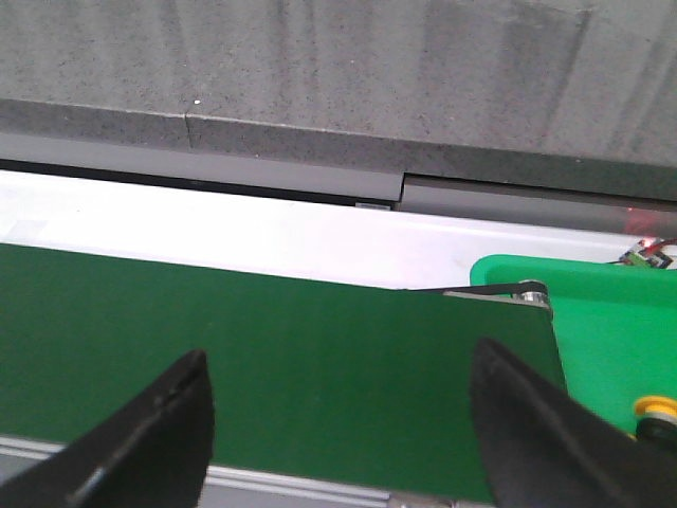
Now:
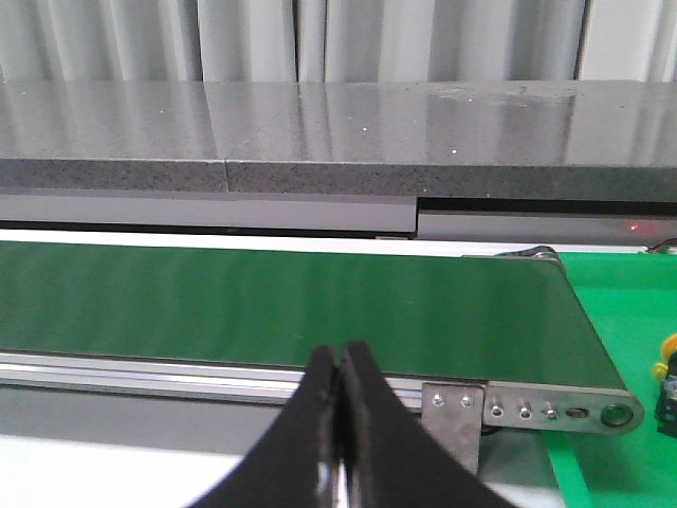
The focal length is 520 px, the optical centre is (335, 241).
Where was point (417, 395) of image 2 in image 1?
[381, 504]
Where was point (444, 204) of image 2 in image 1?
[434, 176]
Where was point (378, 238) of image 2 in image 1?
[358, 206]
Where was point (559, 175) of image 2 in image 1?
[564, 164]
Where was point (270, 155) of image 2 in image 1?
[239, 107]
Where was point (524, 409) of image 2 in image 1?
out of view
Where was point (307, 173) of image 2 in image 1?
[282, 137]
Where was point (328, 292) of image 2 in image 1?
[296, 348]
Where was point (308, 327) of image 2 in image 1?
[272, 408]
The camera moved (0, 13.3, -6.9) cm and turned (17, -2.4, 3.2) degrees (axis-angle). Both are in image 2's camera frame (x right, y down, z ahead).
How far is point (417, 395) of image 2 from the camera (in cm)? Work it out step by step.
In image 1: (381, 504)
Lens distortion: small
Corrected for the turn = (381, 504) rotated by (-17, 2.4, -3.2) degrees = (440, 738)
Shift in y = 738 - 395 = 343 px
Pixels from centre = 738 - 241 = 497 px
Depth = (focal length * move down - pixels from centre * move ahead) / shift = (520 * 13.3 - 497 * (-6.9)) / 343 = (6916 - (-3429.3)) / 343 = 10345.3 / 343 = 30.2 cm
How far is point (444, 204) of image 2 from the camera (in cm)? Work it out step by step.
In image 1: (434, 176)
Lens distortion: small
Corrected for the turn = (434, 176) rotated by (-17, 2.4, -3.2) degrees = (458, 325)
Shift in y = 325 - 204 = 121 px
Pixels from centre = 325 - 241 = 84 px
Depth = (focal length * move down - pixels from centre * move ahead) / shift = (520 * 13.3 - 84 * (-6.9)) / 121 = (6916 - (-579.6)) / 121 = 7495.6 / 121 = 61.9 cm
